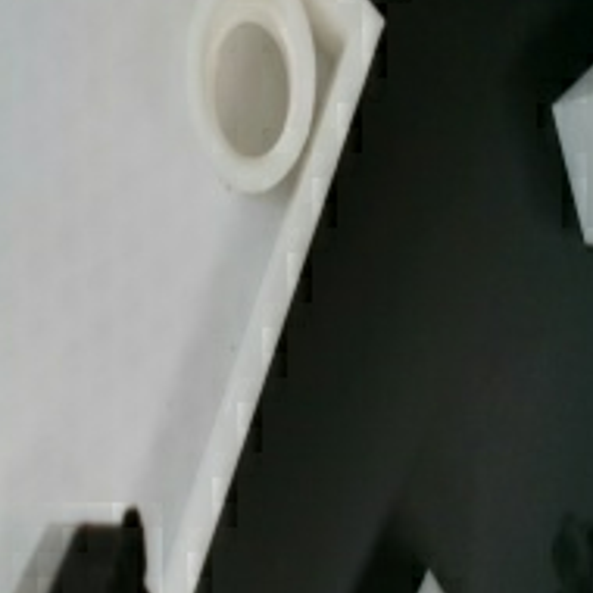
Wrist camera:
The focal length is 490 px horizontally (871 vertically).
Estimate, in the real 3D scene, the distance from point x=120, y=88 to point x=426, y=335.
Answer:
106 millimeters
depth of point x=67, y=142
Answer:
149 millimeters
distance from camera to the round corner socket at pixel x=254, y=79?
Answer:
153 millimeters
